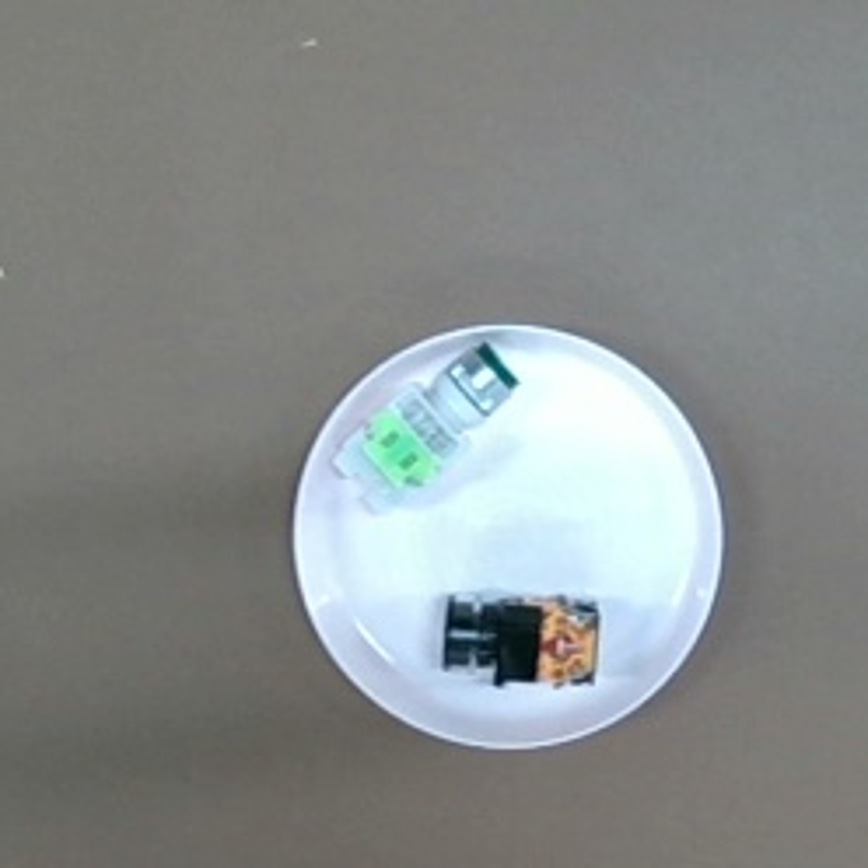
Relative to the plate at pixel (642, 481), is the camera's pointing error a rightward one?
No.
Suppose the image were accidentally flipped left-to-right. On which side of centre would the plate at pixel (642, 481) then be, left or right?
Left.
